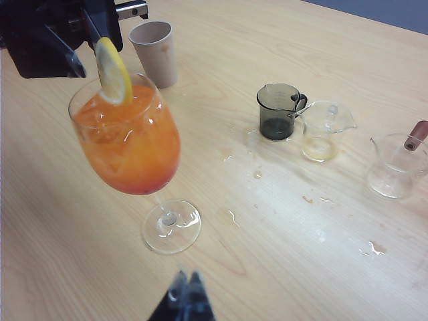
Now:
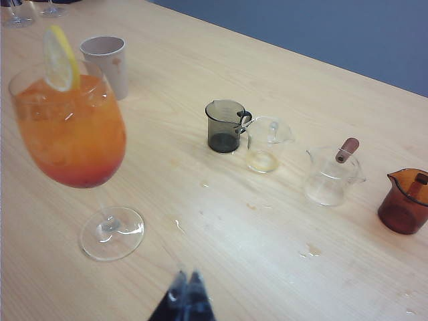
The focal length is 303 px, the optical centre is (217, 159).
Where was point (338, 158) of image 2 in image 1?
[407, 145]
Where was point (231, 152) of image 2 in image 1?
[285, 139]
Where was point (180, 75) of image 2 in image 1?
[229, 54]
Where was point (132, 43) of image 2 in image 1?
[179, 21]
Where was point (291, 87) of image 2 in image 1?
[351, 58]
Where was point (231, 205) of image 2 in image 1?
[286, 198]
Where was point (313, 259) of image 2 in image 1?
[377, 258]
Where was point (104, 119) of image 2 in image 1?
[159, 134]
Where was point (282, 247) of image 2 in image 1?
[342, 244]
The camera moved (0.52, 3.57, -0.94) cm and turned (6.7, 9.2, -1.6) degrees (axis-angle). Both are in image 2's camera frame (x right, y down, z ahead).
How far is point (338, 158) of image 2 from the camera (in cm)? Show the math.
Same point in image 1: (407, 145)
Lens distortion: small
Without the rotation = (407, 145) rotated by (-6.7, -9.2, 1.6) degrees = (345, 185)
Shift in y = 185 - 158 = 27 px
Pixels from centre = 185 - 159 = 26 px
Depth = (focal length * move down - pixels from centre * move ahead) / shift = (303 * 3.57 - 26 * (-0.94)) / 27 = (1081.71 - (-24.44)) / 27 = 1106.15 / 27 = 41.0 cm
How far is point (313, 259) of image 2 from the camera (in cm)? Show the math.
Same point in image 1: (377, 258)
Lens distortion: small
Without the rotation = (377, 258) rotated by (-6.7, -9.2, 1.6) degrees = (322, 294)
Shift in y = 294 - 259 = 35 px
Pixels from centre = 294 - 159 = 135 px
Depth = (focal length * move down - pixels from centre * move ahead) / shift = (303 * 3.57 - 135 * (-0.94)) / 35 = (1081.71 - (-126.9)) / 35 = 1208.61 / 35 = 34.5 cm
